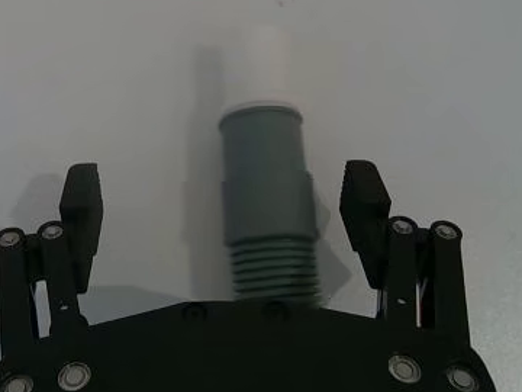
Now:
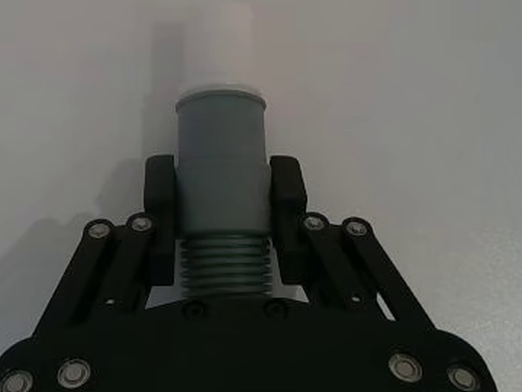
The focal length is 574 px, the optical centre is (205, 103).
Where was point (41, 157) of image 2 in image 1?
hidden
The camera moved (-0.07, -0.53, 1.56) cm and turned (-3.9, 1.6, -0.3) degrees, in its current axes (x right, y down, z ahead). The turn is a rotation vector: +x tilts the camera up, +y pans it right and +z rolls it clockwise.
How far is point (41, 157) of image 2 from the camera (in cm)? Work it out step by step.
In image 1: hidden, so can't triangulate
Estimated depth: about 18.1 cm
